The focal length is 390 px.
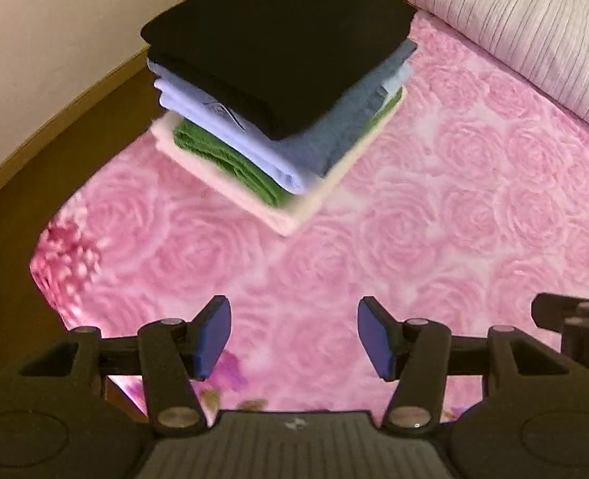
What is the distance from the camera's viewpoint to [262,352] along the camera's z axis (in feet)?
1.332

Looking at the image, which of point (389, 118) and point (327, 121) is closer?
point (327, 121)

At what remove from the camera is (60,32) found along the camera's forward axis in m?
0.977

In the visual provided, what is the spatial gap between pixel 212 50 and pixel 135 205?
0.226m

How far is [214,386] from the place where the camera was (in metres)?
0.379

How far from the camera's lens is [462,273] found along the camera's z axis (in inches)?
17.70

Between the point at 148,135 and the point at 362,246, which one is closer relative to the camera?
the point at 362,246

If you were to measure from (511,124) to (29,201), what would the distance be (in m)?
1.379

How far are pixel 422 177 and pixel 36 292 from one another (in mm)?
1091

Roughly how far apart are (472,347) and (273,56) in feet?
1.090

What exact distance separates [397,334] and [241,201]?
1.223 ft

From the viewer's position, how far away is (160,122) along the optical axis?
460 millimetres

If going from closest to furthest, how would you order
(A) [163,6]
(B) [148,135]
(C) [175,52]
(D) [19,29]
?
(C) [175,52] → (B) [148,135] → (D) [19,29] → (A) [163,6]

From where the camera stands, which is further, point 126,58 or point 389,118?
point 126,58

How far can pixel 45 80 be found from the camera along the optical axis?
41.39 inches

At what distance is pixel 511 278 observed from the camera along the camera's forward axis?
45.0cm

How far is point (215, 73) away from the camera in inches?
13.27

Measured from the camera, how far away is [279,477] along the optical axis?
0.165 feet

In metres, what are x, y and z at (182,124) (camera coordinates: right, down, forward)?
(-0.131, -0.133, 0.433)

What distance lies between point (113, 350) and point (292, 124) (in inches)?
10.91

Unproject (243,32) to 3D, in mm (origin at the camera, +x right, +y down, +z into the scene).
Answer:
(-52, -207, 355)

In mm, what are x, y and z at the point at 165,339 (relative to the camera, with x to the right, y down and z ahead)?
(-32, 25, 94)

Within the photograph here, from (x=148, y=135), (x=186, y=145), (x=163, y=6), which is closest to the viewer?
(x=186, y=145)
